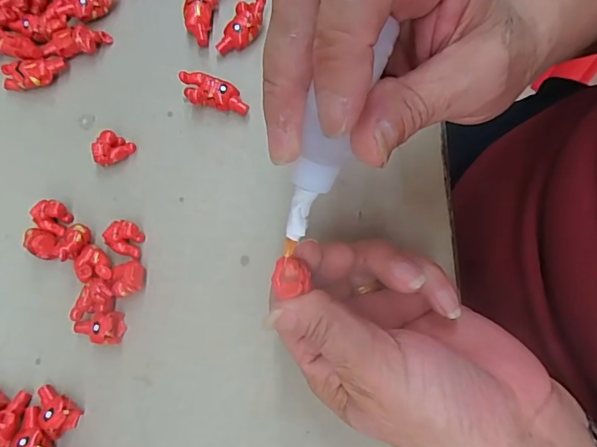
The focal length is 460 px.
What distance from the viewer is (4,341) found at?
252mm

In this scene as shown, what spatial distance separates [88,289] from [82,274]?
0.011m

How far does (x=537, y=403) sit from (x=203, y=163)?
20.6 centimetres

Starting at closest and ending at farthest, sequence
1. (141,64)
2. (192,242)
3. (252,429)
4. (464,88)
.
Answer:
(464,88)
(252,429)
(192,242)
(141,64)

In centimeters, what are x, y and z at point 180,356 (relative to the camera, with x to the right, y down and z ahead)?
(-6.3, 7.1, 24.2)

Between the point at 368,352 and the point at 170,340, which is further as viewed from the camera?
the point at 170,340

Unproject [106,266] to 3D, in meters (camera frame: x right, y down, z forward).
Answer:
(-0.104, 0.023, 0.247)

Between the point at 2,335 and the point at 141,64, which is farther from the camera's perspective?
the point at 141,64

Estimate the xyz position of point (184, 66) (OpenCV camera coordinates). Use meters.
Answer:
(-0.072, -0.099, 0.286)

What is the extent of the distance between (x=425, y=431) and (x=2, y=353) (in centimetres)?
22.5

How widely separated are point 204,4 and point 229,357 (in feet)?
0.695

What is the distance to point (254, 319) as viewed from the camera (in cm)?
24.5

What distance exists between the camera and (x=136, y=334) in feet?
0.808

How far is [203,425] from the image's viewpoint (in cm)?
23.3

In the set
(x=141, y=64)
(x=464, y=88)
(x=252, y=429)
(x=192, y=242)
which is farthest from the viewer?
(x=141, y=64)

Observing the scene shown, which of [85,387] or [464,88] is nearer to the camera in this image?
[464,88]

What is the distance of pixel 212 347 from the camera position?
0.793ft

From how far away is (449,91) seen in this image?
151 mm

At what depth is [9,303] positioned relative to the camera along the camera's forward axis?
0.257 m

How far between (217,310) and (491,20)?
7.22 inches

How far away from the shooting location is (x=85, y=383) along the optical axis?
241mm

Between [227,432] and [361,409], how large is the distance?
0.279 feet

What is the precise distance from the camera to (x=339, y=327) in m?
0.188
